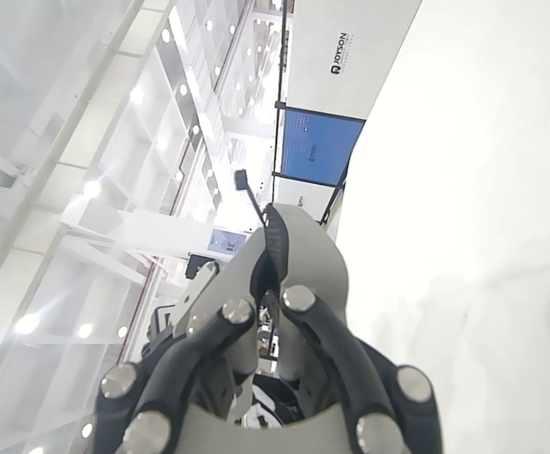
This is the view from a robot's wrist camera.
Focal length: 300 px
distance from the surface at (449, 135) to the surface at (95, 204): 3.8 m
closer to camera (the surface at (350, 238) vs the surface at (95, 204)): the surface at (350, 238)
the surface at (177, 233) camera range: 3.6 m
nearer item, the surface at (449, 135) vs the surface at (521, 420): the surface at (521, 420)
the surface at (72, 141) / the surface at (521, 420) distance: 4.3 m
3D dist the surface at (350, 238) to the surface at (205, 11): 5.7 m
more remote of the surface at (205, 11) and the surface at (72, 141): the surface at (205, 11)
